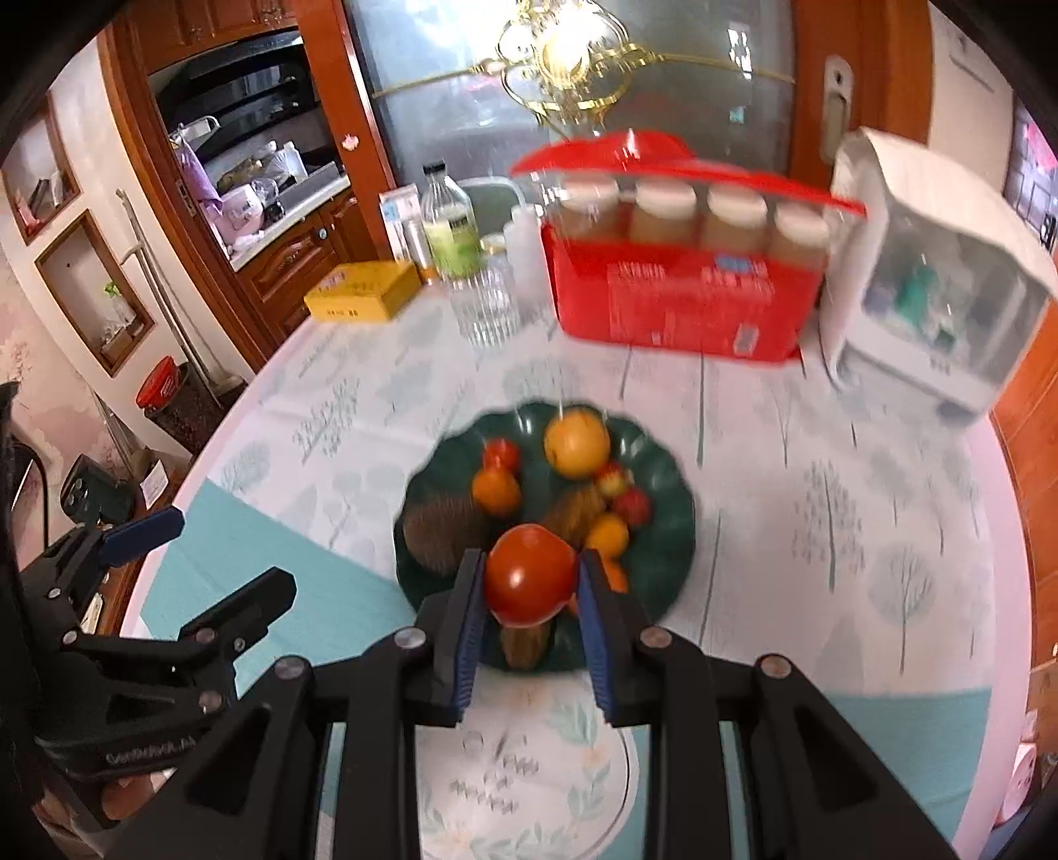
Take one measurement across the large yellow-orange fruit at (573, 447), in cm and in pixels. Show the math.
Actual size ≈ 5.3 cm
Opposite edges: (551, 464), (604, 426)
Size in the image = √((604 - 551)² + (464 - 426)²) = 65 px
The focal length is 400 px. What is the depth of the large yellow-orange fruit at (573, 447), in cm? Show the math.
Depth = focal length × actual size / size in the image = 400 × 5.3 / 65 = 32.6 cm
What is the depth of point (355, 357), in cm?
50.8
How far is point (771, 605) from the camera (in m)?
0.263
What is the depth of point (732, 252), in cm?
29.5
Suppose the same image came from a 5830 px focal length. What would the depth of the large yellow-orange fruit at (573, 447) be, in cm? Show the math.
Depth = focal length × actual size / size in the image = 5830 × 5.3 / 65 = 475.4 cm
